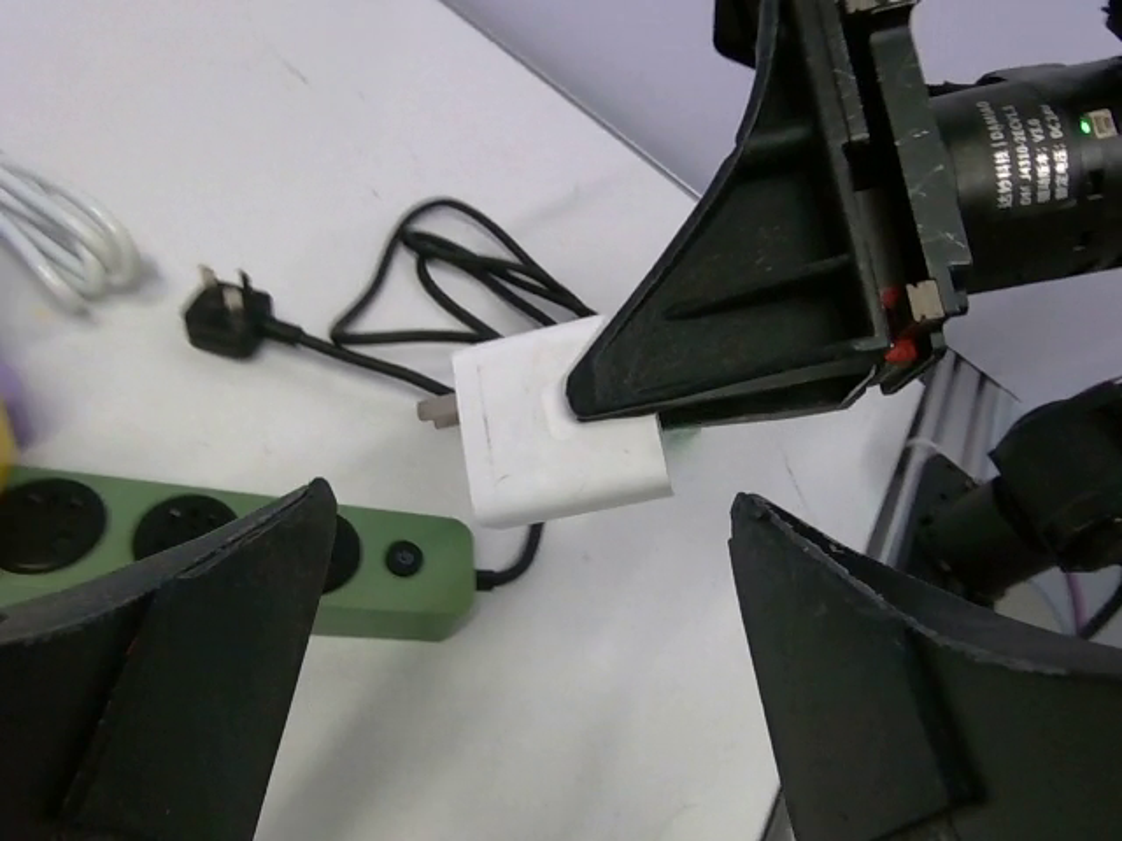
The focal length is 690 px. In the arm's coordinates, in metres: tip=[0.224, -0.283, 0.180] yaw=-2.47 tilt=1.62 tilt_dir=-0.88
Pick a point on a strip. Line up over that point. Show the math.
Strip: pixel (439, 598)
Going straight down, the gripper lands at: (377, 737)
Error right in the picture ≈ 0.010 m
Error up in the picture ≈ 0.047 m
Picture right, in the arm's axes = (cos(yaw), sin(yaw)) = (cos(-2.47), sin(-2.47)) = (-0.783, -0.622)
Picture up, in the arm's axes = (-sin(yaw), cos(yaw)) = (0.622, -0.783)
Move = error right * picture right + error up * picture up = 0.010 * (-0.783, -0.622) + 0.047 * (0.622, -0.783) = (0.021, -0.043) m
Target = tip + move = (0.224, -0.283) + (0.021, -0.043) = (0.245, -0.326) m
Distance to move = sqrt(0.021^2 + (-0.043)^2) = 0.048 m
Lined up to begin with (within 0.02 m)? 0.048 >= 0.02, so no
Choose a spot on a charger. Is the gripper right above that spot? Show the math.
Charger: pixel (561, 430)
Going straight down, the gripper lands at: (377, 737)
Error right in the picture ≈ 0.013 m
Error up in the picture ≈ 0.039 m
Picture right, in the arm's axes = (cos(yaw), sin(yaw)) = (cos(-2.47), sin(-2.47)) = (-0.783, -0.622)
Picture up, in the arm's axes = (-sin(yaw), cos(yaw)) = (0.622, -0.783)
Move = error right * picture right + error up * picture up = 0.013 * (-0.783, -0.622) + 0.039 * (0.622, -0.783) = (0.014, -0.039) m
Target = tip + move = (0.224, -0.283) + (0.014, -0.039) = (0.238, -0.322) m
Distance to move = sqrt(0.014^2 + (-0.039)^2) = 0.041 m
Lined up (within 0.02 m)? 0.041 >= 0.02, so no
